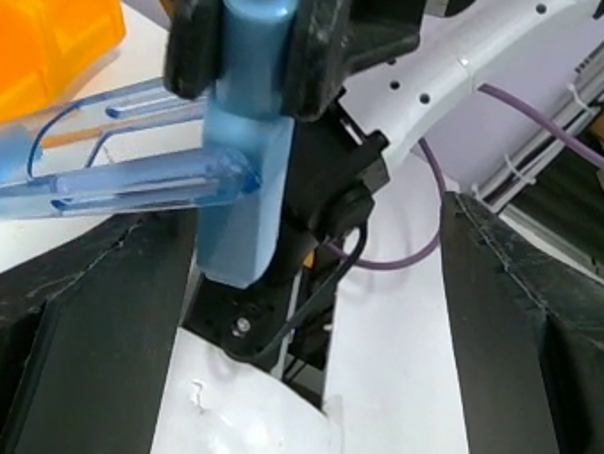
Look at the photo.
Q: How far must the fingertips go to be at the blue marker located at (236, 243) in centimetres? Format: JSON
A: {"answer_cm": 3.4}
